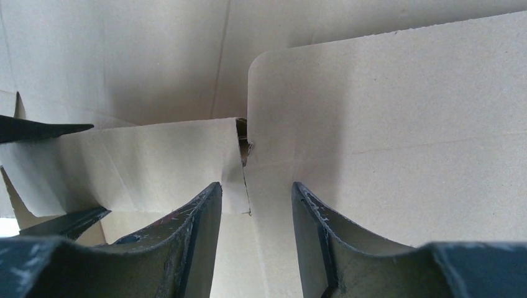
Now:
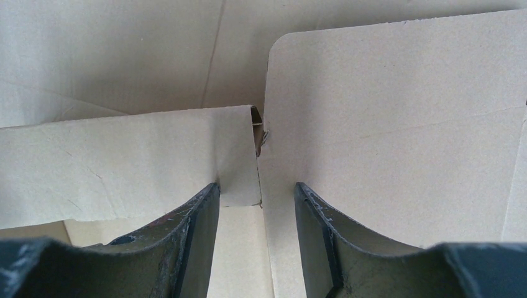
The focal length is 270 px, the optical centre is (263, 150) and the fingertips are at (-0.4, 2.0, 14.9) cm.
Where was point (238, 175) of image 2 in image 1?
[227, 182]
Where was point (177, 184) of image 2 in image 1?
[178, 187]
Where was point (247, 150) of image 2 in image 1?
[234, 160]
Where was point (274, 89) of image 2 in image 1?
[255, 103]
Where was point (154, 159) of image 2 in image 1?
[158, 164]
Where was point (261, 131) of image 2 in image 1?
[246, 143]
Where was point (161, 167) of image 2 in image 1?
[164, 171]
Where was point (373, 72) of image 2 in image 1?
[361, 86]
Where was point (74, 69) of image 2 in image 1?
[107, 91]
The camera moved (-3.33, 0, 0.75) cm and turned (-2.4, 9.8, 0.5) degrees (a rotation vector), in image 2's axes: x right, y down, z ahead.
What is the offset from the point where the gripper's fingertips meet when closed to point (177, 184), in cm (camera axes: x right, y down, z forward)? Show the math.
In image 1: (178, 187)
Lens distortion: small
With the camera's turn undone = (178, 187) rotated by (2.4, -9.8, -0.5) degrees = (125, 179)
Disparity in x = 125 - 177 = -52 px
Pixels from centre = 125 - 263 = -138 px
Depth = (focal length * move right - pixels from centre * move ahead) / disparity = (270 * (-3.33) - (-138) * 0.75) / (-52) = (-899.1 - (-103.5)) / (-52) = -795.6 / (-52) = 15.3 cm
Right of the camera = (x - centre x) * depth / focal length = (177 - 263) * 15.3 / 270 = -4.9 cm
Down from the camera = (y - centre y) * depth / focal length = (184 - 150) * 15.3 / 270 = 1.9 cm
Offset = (right, down, depth) - fingertips = (-4.9, 1.9, 15.3) - (-0.4, 2.0, 14.9) = (-4.5, -0.1, 0.4) cm
Would the fingertips close on that exact spot? maybe
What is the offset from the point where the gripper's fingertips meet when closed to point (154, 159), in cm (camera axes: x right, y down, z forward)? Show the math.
In image 1: (158, 164)
Lens distortion: small
With the camera's turn undone = (158, 164) rotated by (2.4, -9.8, -0.5) degrees = (101, 155)
Disparity in x = 101 - 154 = -53 px
Pixels from centre = 101 - 263 = -162 px
Depth = (focal length * move right - pixels from centre * move ahead) / disparity = (270 * (-3.33) - (-162) * 0.75) / (-53) = (-899.1 - (-121.5)) / (-53) = -777.6 / (-53) = 14.7 cm
Right of the camera = (x - centre x) * depth / focal length = (154 - 263) * 14.7 / 270 = -5.9 cm
Down from the camera = (y - centre y) * depth / focal length = (159 - 150) * 14.7 / 270 = 0.5 cm
Offset = (right, down, depth) - fingertips = (-5.9, 0.5, 14.7) - (-0.4, 2.0, 14.9) = (-5.5, -1.5, -0.2) cm
Would the fingertips close on that exact spot? no
